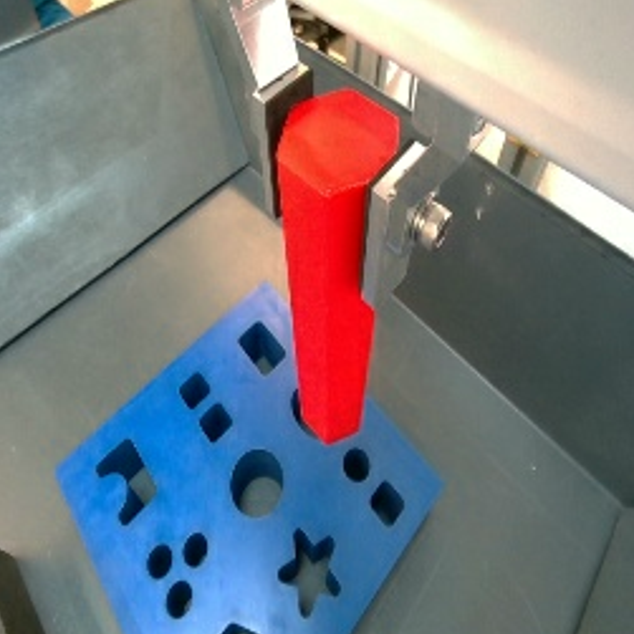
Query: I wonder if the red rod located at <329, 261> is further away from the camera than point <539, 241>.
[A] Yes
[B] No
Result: [B] No
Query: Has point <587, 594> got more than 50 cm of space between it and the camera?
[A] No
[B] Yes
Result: [A] No
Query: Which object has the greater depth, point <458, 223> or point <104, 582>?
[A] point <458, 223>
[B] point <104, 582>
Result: [A] point <458, 223>
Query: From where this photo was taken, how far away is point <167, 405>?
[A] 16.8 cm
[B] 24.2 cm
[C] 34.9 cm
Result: [C] 34.9 cm
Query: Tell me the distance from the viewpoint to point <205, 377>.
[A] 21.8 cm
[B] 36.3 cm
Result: [B] 36.3 cm
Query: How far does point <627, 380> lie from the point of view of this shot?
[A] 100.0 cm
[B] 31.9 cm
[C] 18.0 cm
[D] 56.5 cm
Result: [B] 31.9 cm
